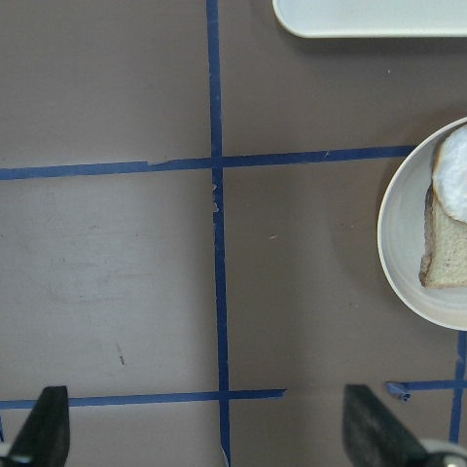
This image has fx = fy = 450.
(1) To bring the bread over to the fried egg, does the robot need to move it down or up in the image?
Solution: up
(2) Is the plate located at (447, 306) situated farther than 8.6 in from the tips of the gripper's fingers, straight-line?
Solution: Yep.
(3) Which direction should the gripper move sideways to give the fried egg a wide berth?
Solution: left
